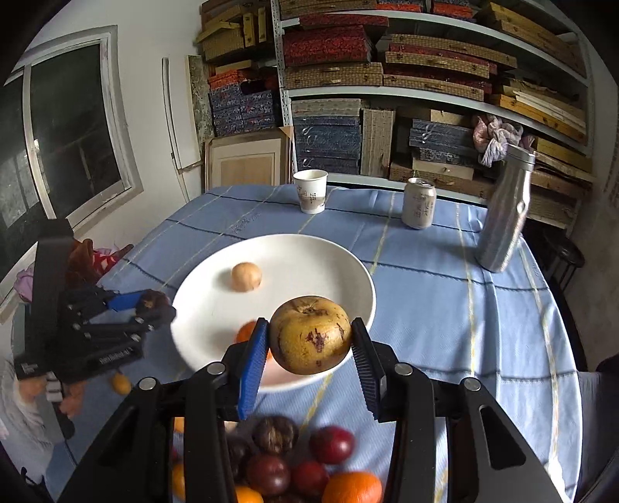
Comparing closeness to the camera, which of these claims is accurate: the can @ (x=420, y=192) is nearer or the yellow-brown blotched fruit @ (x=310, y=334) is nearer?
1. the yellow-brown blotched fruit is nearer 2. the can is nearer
1. the yellow-brown blotched fruit is nearer
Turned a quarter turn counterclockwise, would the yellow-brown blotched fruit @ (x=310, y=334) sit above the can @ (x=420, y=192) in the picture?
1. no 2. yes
1. no
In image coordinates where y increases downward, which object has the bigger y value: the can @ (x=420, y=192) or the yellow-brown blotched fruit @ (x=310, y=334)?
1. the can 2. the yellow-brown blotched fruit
2. the yellow-brown blotched fruit
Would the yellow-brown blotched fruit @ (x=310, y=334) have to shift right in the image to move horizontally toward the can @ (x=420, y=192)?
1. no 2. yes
2. yes
